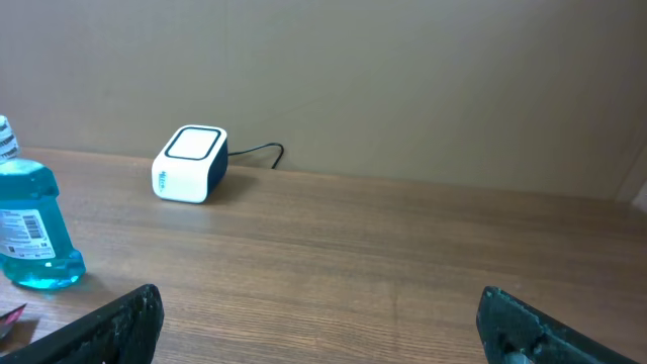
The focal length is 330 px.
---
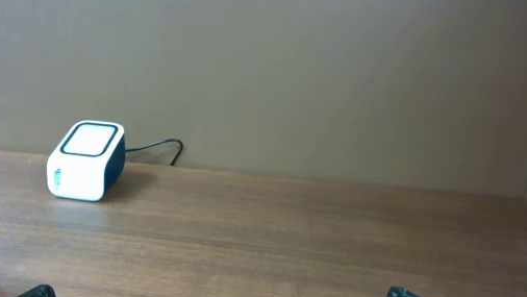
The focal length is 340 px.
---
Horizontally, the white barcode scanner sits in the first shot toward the left.
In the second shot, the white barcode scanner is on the left.
